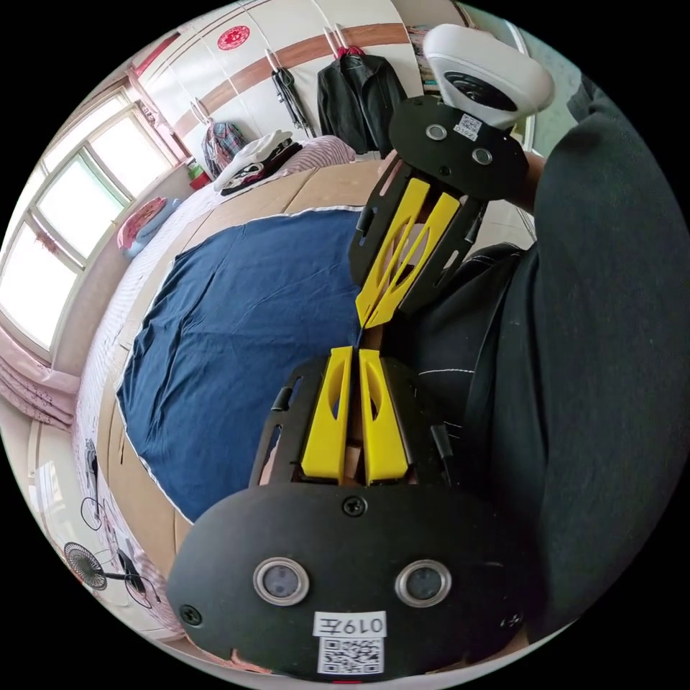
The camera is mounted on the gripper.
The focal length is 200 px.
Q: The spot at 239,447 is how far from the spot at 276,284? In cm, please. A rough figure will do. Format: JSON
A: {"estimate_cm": 31}
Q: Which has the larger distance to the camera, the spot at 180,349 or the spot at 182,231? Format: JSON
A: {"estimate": "spot at 182,231"}
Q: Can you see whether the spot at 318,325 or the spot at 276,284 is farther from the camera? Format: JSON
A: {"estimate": "spot at 276,284"}
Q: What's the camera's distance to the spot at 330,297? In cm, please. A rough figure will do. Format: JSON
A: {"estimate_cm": 34}
